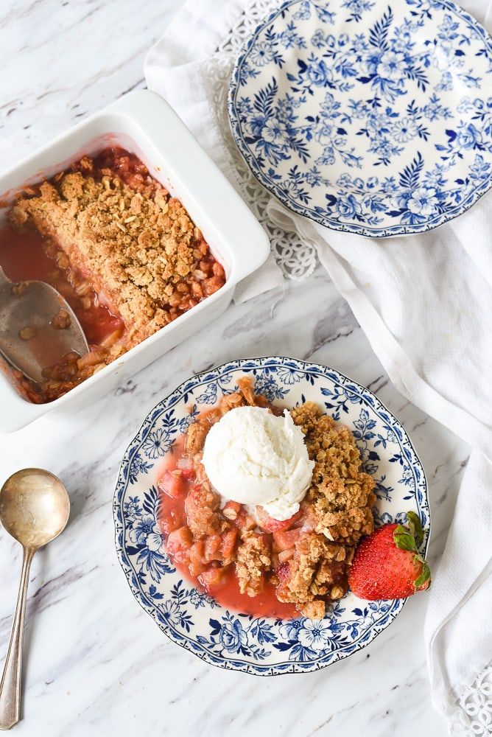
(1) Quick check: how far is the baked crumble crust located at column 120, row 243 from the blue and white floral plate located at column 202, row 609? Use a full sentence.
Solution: The estimated distance from the blue and white floral plate located at column 202, row 609 to the baked crumble crust located at column 120, row 243 is 20 cm.
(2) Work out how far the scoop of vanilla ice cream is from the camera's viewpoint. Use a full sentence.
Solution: The estimated depth of the scoop of vanilla ice cream from the camera is 55 cm.
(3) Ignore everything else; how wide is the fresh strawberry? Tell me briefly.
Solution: For the fresh strawberry, the width is 4 cm.
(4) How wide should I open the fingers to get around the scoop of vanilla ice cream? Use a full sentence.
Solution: Measured across, the scoop of vanilla ice cream comes to 6 cm.
